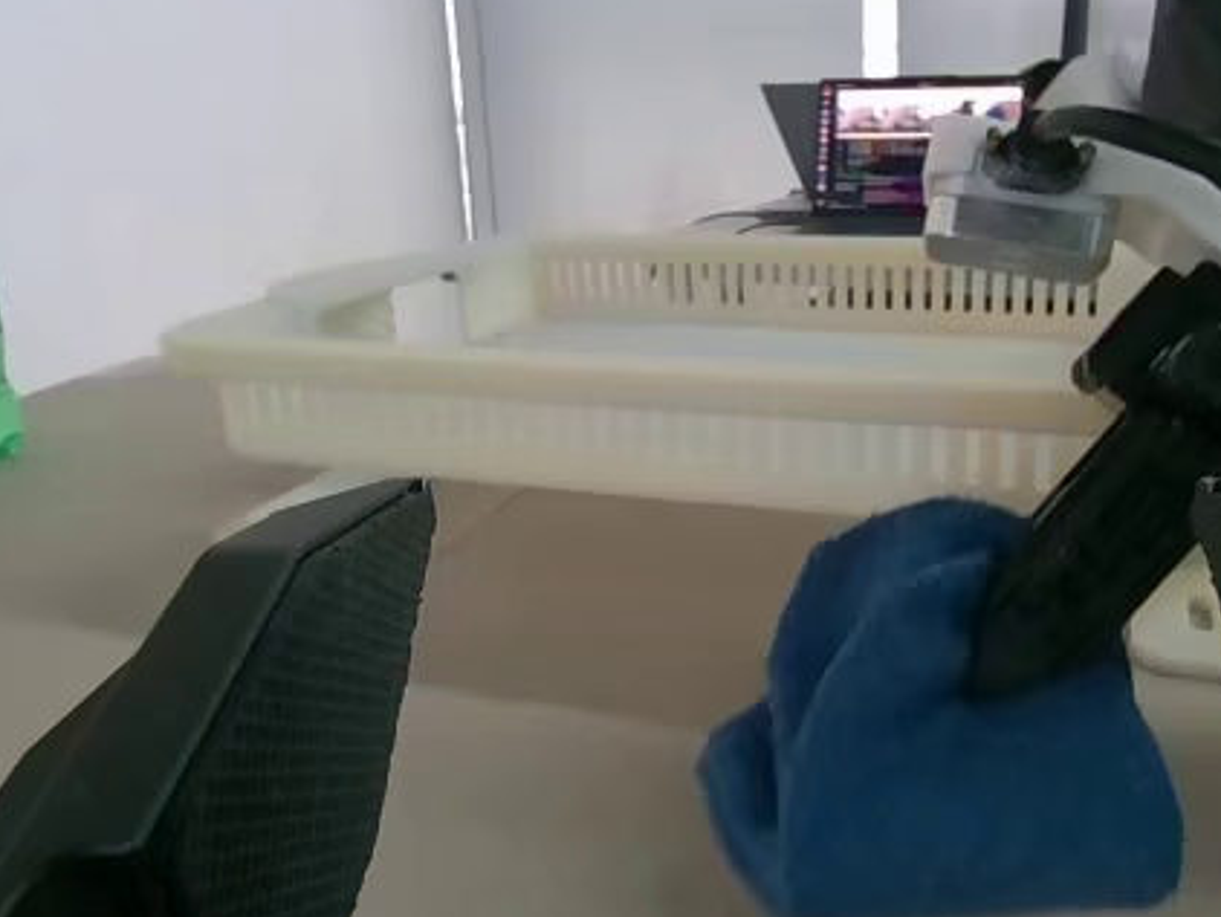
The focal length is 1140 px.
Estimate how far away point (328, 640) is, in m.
0.077
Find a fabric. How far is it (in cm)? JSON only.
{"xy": [872, 794], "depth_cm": 21.2}
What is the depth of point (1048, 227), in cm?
21.6
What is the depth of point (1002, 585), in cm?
22.3
